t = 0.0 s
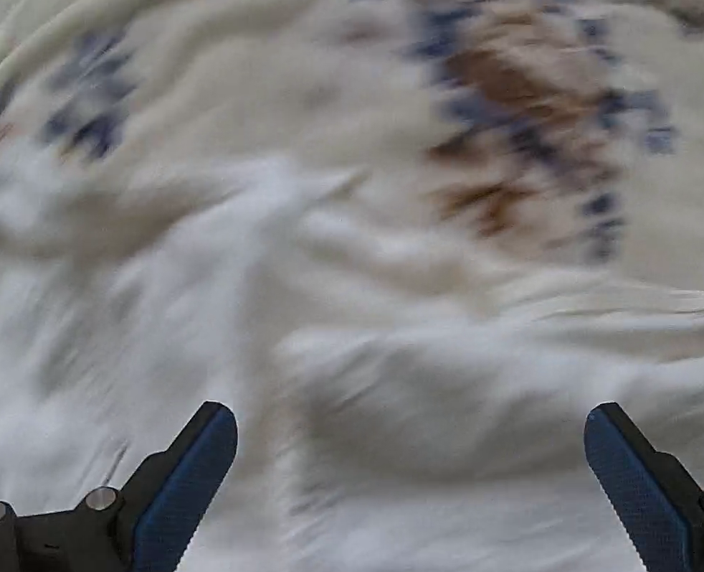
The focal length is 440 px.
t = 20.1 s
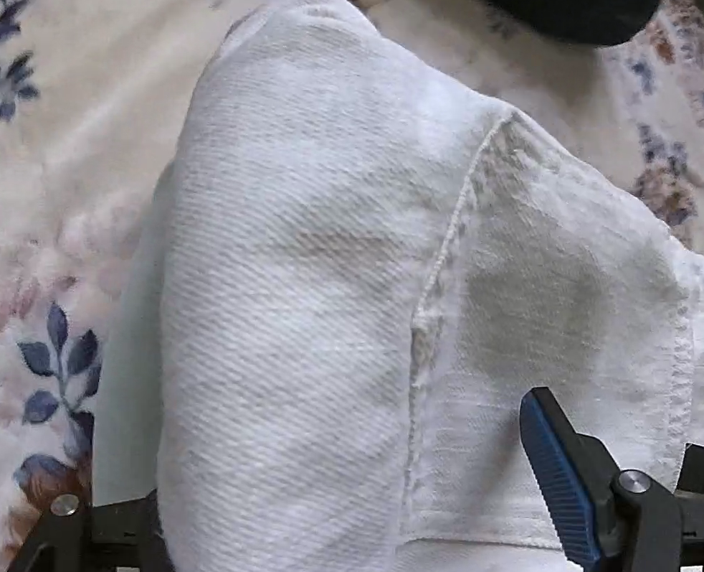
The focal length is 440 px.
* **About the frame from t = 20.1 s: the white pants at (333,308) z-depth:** 4in
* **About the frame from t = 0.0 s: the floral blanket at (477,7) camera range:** 9in
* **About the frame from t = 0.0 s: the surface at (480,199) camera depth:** 8in
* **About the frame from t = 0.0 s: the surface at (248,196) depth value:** 8in
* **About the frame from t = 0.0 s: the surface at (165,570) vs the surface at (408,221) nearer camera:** the surface at (165,570)
